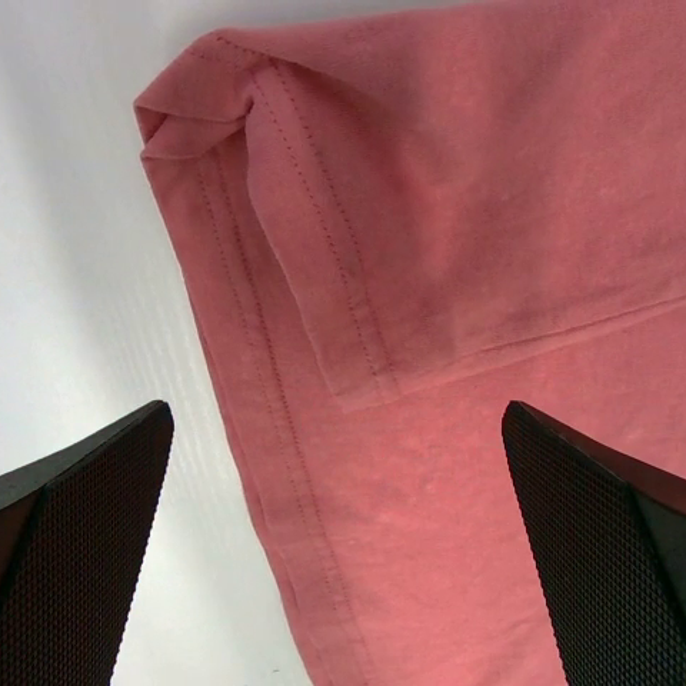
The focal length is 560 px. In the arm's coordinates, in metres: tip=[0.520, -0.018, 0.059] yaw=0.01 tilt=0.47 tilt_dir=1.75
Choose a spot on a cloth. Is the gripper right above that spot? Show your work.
Cloth: pixel (440, 215)
Spot straight below the gripper: (343, 374)
Error right in the image: about 0.027 m
Error up in the image: about 0.046 m
Image right, in the arm's axes = (cos(yaw), sin(yaw)) = (cos(0.01), sin(0.01)) = (1.000, 0.010)
Image up, in the arm's axes = (-sin(yaw), cos(yaw)) = (-0.010, 1.000)
Move = error right * image right + error up * image up = 0.027 * (1.000, 0.010) + 0.046 * (-0.010, 1.000) = (0.027, 0.046) m
Target = tip + move = (0.520, -0.018) + (0.027, 0.046) = (0.547, 0.028) m
Distance to move = sqrt(0.027^2 + 0.046^2) = 0.053 m
Lined up (within 0.02 m)? 0.053 >= 0.02, so no
